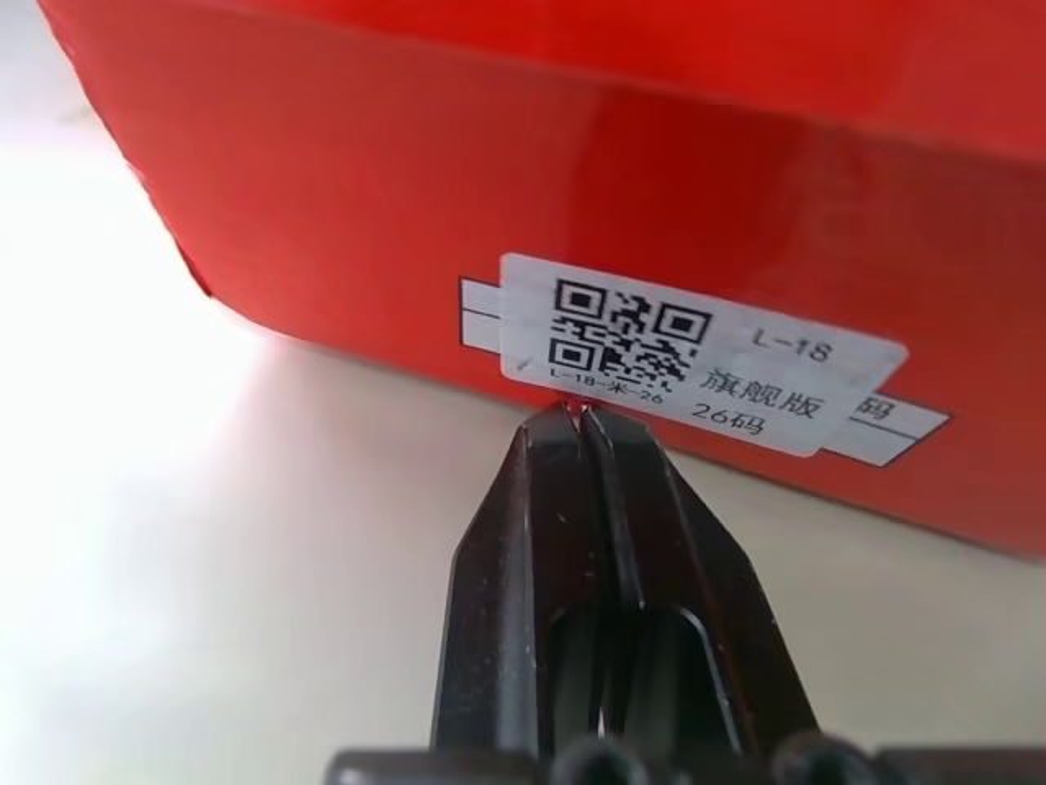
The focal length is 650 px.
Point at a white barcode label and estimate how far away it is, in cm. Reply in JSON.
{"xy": [703, 352], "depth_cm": 8.2}
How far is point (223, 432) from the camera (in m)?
0.12
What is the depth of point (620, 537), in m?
0.07
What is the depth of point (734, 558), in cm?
6.6
